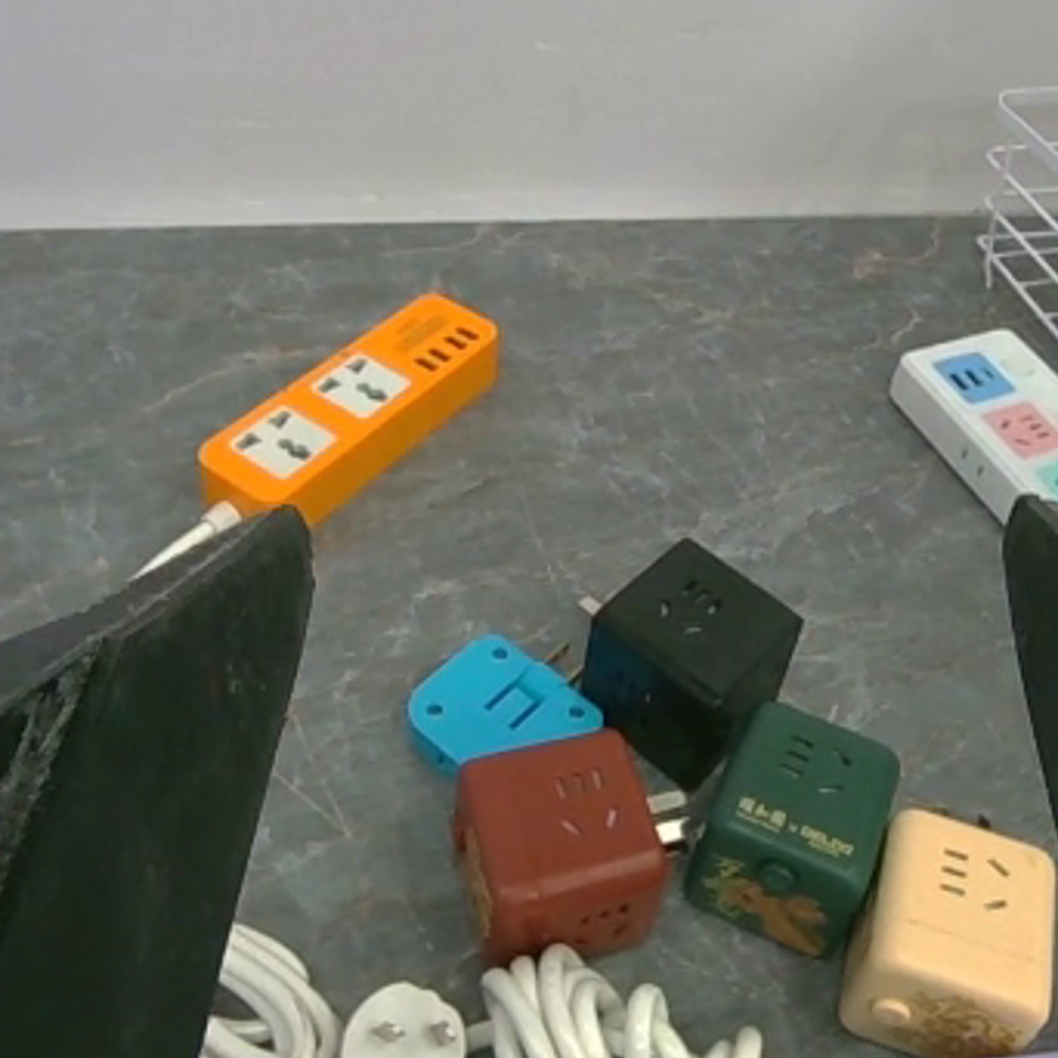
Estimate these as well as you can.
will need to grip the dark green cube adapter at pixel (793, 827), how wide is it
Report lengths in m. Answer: Around 0.057 m.
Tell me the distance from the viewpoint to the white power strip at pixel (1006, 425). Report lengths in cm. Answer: Around 61.4 cm.
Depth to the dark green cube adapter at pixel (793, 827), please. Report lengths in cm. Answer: Around 39.7 cm.
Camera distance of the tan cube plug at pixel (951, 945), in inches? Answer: Around 14.7 in.
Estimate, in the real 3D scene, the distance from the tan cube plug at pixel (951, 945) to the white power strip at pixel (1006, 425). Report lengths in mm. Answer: Around 296 mm.
